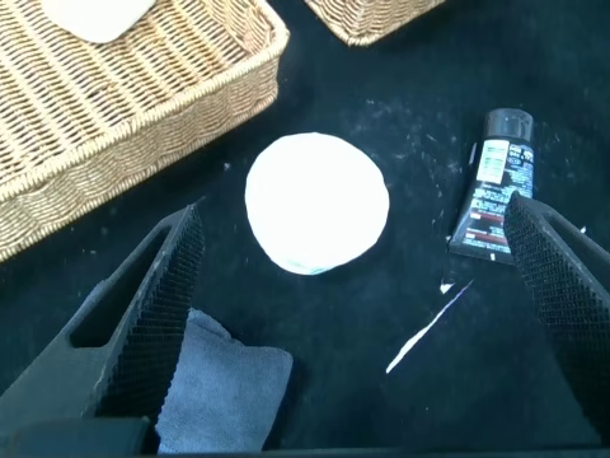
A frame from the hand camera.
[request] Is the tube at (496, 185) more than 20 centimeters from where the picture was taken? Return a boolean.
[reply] true
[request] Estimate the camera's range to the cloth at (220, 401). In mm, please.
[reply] 234
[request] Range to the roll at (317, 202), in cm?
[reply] 29.3
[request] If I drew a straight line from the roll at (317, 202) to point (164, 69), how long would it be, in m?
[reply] 0.179
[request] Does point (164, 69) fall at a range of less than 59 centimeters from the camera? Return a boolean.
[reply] true
